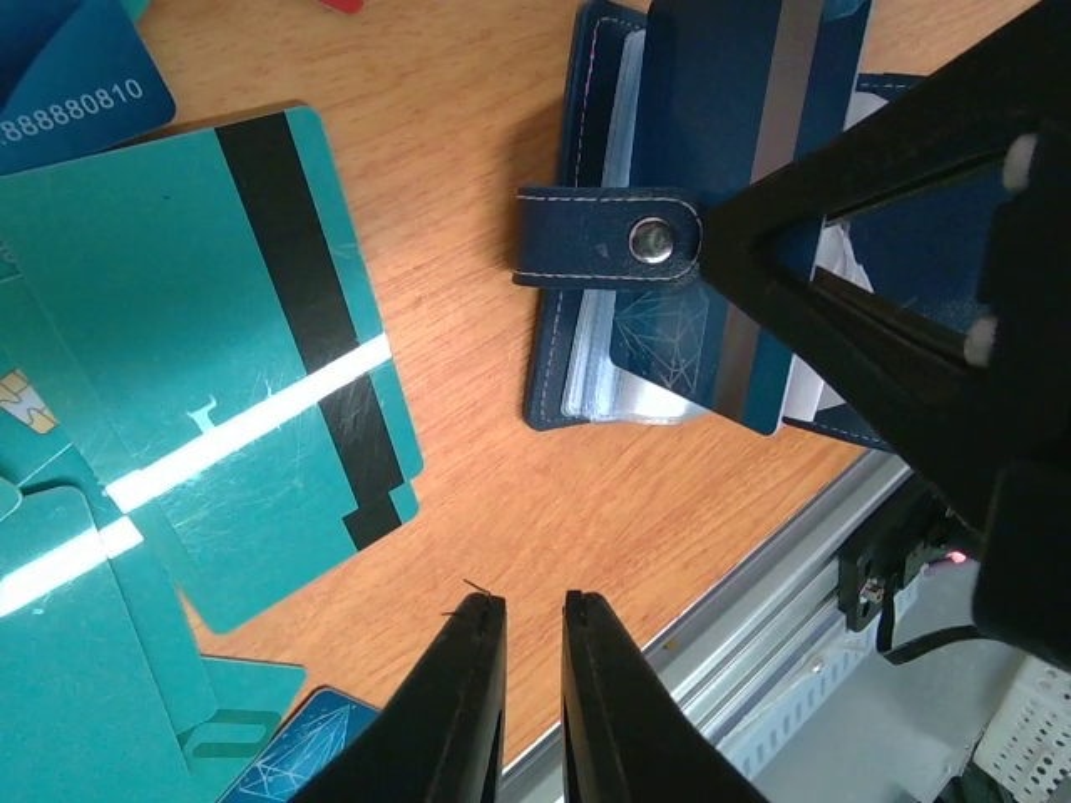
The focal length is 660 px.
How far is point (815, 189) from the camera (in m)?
0.107
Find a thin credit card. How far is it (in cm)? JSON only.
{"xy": [258, 417], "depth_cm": 13.3}
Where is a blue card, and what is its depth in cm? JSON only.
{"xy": [84, 91], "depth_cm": 9.9}
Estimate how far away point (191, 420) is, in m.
0.125
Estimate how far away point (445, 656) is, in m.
0.072
